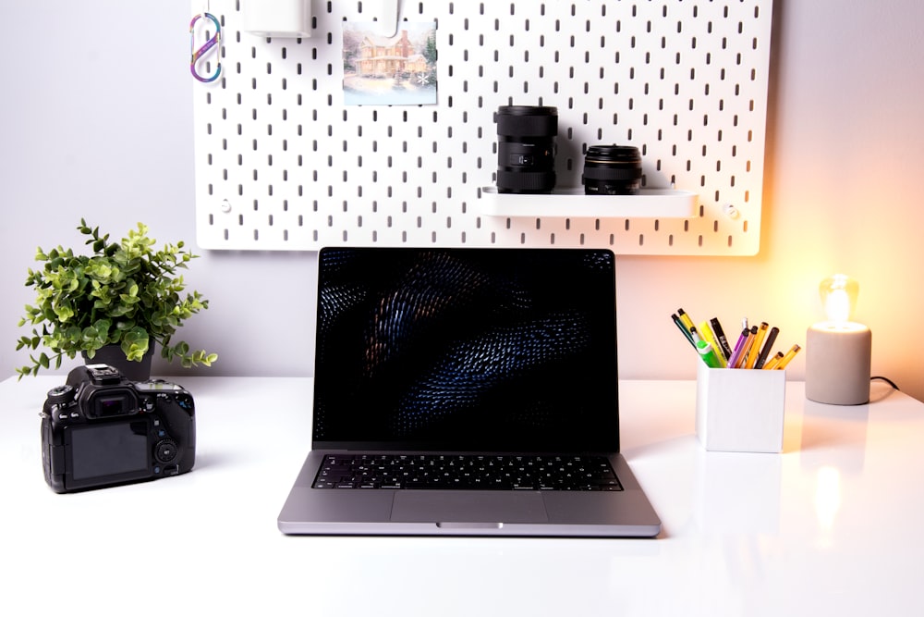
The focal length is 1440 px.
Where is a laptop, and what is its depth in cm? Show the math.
Pixel: (466, 397)
Edge pixels: (316, 383), (618, 413)
Span in the image = sqrt((618 - 316)^2 + (413 - 383)^2) = 303 px
Physical span: about 31.1 cm
Depth = focal length * physical span / span in the image = 1440 * 31.1 / 303 = 147.8 cm
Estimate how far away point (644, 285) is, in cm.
171.9
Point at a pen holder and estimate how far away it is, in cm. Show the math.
Pixel: (740, 409)
Edge pixels: (696, 394), (782, 424)
Span in the image = sqrt((782 - 696)^2 + (424 - 394)^2) = 91 px
Physical span: about 9.3 cm
Depth = focal length * physical span / span in the image = 1440 * 9.3 / 91 = 147.2 cm
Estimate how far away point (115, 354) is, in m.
1.602
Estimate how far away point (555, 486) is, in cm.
135.8
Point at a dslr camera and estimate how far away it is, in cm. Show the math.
Pixel: (115, 431)
Edge pixels: (42, 437), (195, 424)
Span in the image = sqrt((195 - 42)^2 + (437 - 424)^2) = 154 px
Physical span: about 14.5 cm
Depth = focal length * physical span / span in the image = 1440 * 14.5 / 154 = 135.6 cm
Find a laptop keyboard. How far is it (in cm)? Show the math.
Pixel: (465, 471)
Edge pixels: (318, 474), (614, 474)
Span in the image = 614 - 318 = 296 px
Physical span: about 28.6 cm
Depth = focal length * physical span / span in the image = 1440 * 28.6 / 296 = 139.1 cm
